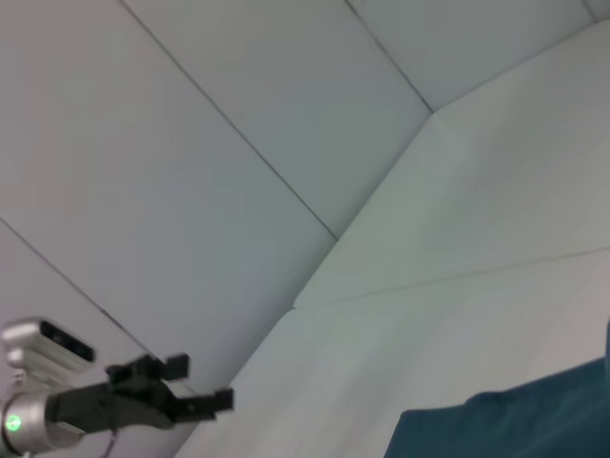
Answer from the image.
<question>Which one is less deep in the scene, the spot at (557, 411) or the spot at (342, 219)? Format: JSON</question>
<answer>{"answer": "spot at (557, 411)"}</answer>
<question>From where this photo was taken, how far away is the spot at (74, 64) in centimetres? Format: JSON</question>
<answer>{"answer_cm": 96.5}</answer>
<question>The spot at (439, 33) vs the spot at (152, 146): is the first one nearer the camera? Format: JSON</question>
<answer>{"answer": false}</answer>
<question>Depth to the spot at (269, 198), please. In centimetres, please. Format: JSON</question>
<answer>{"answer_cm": 108.4}</answer>
